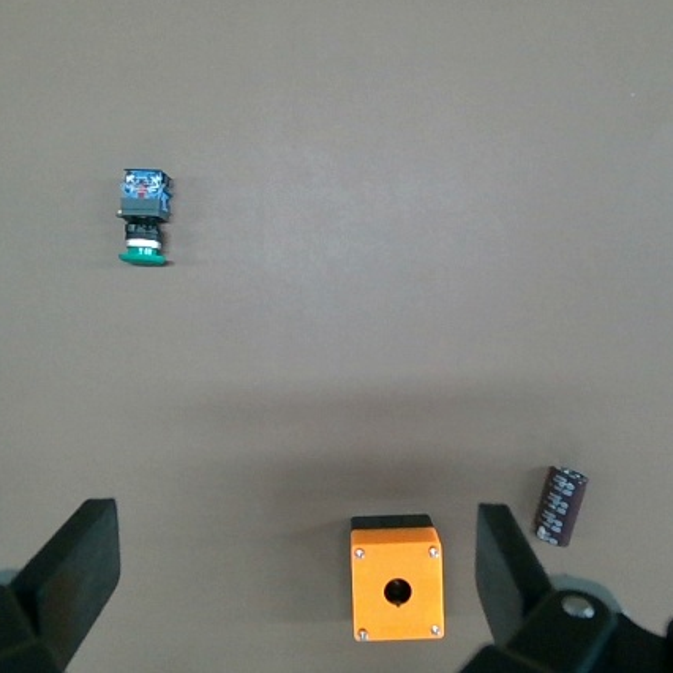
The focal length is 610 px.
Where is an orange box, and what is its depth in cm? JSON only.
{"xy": [397, 555], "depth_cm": 48.8}
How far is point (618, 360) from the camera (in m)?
0.543
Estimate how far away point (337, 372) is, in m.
0.543
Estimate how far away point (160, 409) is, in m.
0.543
